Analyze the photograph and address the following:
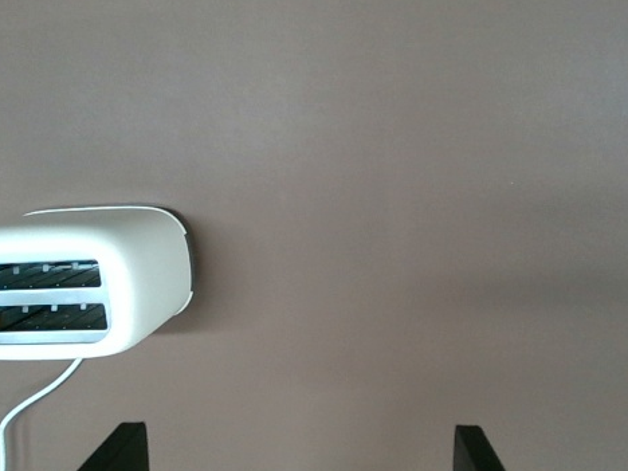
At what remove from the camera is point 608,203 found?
0.57 meters

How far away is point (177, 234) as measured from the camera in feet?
1.97

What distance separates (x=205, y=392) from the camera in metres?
0.66

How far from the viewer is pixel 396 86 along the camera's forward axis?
57.8 centimetres

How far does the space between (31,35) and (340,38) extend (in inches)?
13.95

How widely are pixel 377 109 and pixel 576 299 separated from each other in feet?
1.05

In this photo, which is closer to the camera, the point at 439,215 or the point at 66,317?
the point at 66,317

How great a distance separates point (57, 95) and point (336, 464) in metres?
0.57

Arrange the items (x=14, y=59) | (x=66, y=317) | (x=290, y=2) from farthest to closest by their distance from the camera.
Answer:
(x=14, y=59)
(x=290, y=2)
(x=66, y=317)

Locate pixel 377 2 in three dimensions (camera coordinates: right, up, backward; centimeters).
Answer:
(6.9, 25.1, -56.7)

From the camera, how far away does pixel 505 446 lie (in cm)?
62.9

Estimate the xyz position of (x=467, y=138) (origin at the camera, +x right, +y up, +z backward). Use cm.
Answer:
(17.2, 10.7, -57.8)

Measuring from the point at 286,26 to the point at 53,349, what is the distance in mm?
411

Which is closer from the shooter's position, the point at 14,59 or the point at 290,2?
the point at 290,2

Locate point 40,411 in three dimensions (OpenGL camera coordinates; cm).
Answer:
(-36.4, -23.5, -69.2)

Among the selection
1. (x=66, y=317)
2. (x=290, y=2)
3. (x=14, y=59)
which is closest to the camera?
(x=66, y=317)

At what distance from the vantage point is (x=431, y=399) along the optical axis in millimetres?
630

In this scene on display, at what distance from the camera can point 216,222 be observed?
0.62m

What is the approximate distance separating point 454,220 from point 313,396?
0.911 ft

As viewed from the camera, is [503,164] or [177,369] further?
[177,369]

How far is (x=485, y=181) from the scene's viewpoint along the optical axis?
584mm

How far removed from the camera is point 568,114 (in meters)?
0.56

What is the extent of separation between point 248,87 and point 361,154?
0.484ft
